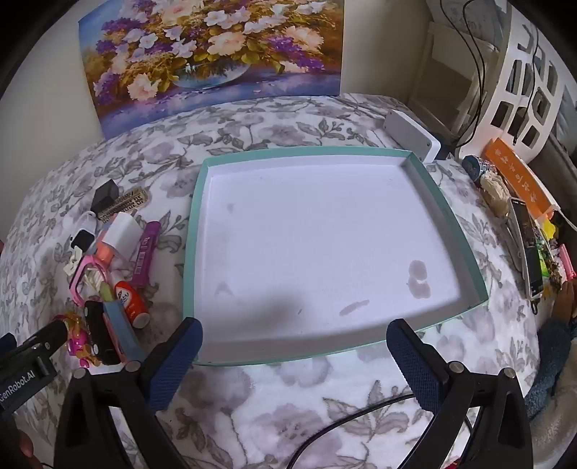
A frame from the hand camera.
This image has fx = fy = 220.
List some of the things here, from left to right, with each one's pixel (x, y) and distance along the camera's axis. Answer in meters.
1. red glue bottle: [135, 309], 0.162 m
2. purple glue stick: [140, 278], 0.187 m
3. white shallow box: [294, 253], 0.210 m
4. white rectangular device: [409, 135], 0.285 m

